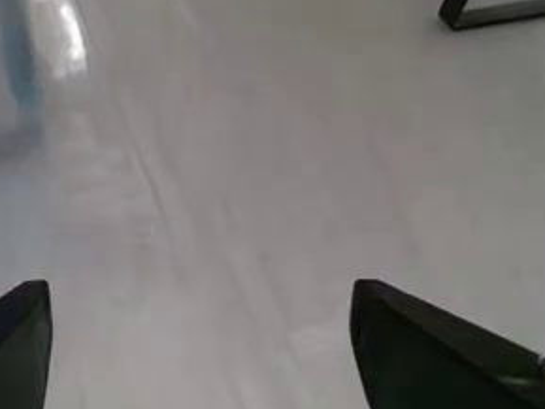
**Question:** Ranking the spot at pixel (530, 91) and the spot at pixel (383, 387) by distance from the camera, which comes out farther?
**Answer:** It would be the spot at pixel (530, 91).

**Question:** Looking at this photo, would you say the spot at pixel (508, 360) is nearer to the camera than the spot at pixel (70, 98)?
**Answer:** Yes.

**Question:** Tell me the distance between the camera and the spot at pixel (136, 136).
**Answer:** That's 8.6 inches.

